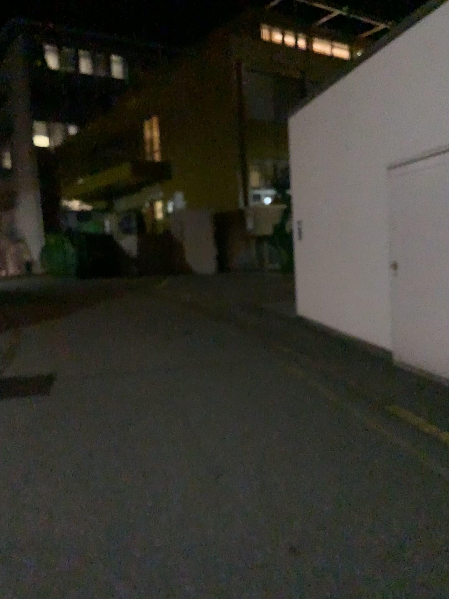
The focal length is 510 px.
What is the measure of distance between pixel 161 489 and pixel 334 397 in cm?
208

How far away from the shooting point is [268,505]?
9.13 ft

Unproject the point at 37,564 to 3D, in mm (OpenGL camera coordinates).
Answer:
(-857, -1248, -2340)

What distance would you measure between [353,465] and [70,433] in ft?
6.85

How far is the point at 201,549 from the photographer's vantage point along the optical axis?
2412 mm

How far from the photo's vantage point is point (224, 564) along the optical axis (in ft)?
7.58

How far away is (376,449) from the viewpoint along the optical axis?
3477 mm

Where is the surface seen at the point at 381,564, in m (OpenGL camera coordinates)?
(0.71, -1.22, -2.28)

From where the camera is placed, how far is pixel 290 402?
14.6 ft

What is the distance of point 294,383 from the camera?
4.98m

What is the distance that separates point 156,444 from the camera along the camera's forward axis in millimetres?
3621

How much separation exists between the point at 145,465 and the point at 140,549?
883 millimetres

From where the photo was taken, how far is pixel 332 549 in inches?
93.9

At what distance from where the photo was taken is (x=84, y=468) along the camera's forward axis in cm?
327

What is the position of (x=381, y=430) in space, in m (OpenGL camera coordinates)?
(1.18, -1.03, -3.79)
